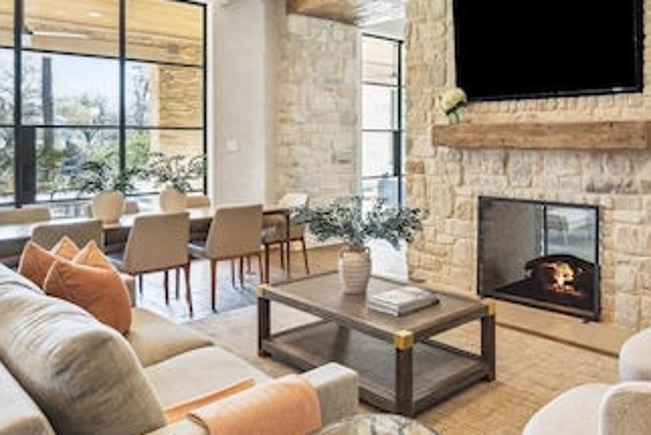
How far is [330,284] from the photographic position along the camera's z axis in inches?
139

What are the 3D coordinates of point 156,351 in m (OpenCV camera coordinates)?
(-0.67, 0.54, 2.69)

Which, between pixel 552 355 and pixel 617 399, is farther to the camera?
pixel 552 355

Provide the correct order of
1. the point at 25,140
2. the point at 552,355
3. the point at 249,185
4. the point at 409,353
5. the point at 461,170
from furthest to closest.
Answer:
1. the point at 249,185
2. the point at 25,140
3. the point at 461,170
4. the point at 552,355
5. the point at 409,353

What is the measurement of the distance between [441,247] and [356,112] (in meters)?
2.99

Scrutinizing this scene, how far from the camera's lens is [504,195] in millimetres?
4309

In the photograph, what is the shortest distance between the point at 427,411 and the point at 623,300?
5.77 feet

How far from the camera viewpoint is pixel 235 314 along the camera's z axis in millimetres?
4531

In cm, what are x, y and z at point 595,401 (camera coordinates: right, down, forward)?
(93, 64, 188)

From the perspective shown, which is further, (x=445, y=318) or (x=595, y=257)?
(x=595, y=257)

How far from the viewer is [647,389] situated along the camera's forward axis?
4.43 ft

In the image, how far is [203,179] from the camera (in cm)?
667

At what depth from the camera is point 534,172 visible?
4.08 m

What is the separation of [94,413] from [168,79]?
530 centimetres

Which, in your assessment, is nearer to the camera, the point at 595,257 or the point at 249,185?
the point at 595,257

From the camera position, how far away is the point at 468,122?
14.9ft

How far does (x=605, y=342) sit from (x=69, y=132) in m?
5.03

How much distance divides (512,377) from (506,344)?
1.64 ft

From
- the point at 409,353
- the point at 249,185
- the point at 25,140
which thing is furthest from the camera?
the point at 249,185

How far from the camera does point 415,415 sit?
273 centimetres

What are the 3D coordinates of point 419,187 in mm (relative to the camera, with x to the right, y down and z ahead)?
(851, -270, 5013)

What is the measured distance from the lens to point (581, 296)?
13.1 ft

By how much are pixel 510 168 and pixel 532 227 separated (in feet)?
1.63
